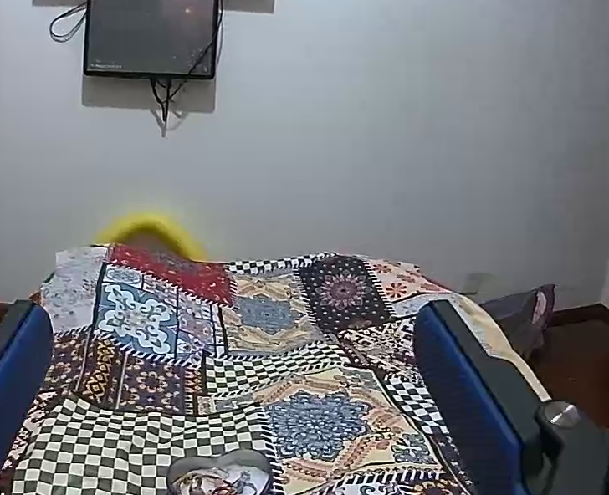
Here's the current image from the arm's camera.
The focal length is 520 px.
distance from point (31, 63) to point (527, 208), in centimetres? Somewhere around 189.6 cm.
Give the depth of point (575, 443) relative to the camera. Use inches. 3.3 in or so.
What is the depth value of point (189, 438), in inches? Point (189, 438) sits about 21.3 in away.
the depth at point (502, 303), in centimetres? Its depth is about 184.2 cm.
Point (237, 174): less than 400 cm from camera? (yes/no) Yes.
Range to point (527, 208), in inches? Estimated at 76.9 in.
